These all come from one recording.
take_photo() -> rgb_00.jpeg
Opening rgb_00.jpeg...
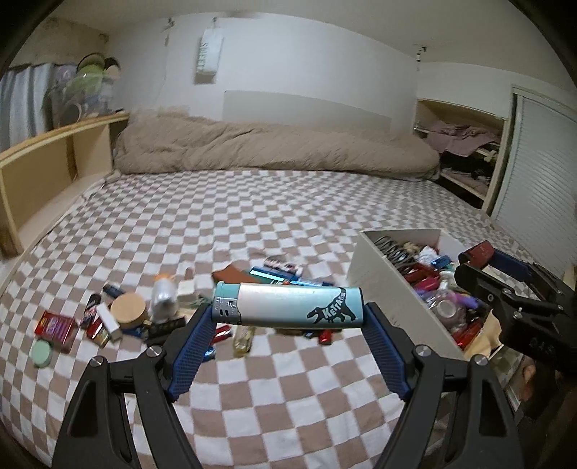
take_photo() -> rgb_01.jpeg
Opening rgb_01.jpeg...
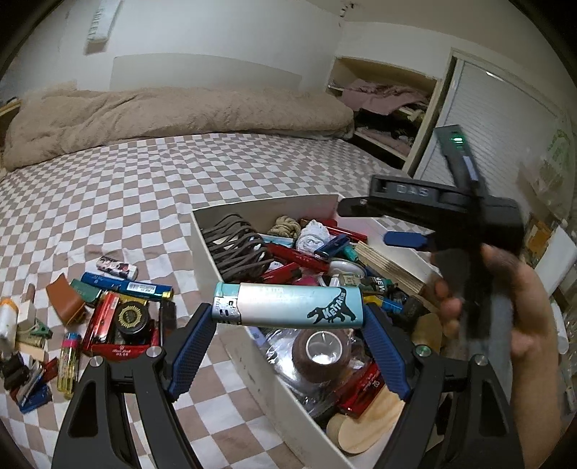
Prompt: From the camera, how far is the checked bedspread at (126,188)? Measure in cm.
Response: ~42.6 cm

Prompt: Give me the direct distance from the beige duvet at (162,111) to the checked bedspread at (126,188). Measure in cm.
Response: ~50.9 cm

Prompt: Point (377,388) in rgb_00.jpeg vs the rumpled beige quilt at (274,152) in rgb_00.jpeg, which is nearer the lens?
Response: Point (377,388) in rgb_00.jpeg

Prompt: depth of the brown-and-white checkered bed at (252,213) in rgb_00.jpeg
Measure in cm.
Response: ~63.8 cm

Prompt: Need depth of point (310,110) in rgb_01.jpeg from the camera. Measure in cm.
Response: ~101.1 cm

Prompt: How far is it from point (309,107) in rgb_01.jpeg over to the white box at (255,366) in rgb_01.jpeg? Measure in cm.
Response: ~124.0 cm

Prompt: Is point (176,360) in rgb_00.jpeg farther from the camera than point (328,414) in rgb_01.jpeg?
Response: No

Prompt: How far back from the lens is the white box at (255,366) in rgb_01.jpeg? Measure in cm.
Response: ~15.2 cm

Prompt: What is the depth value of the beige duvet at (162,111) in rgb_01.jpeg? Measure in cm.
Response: ~68.8 cm

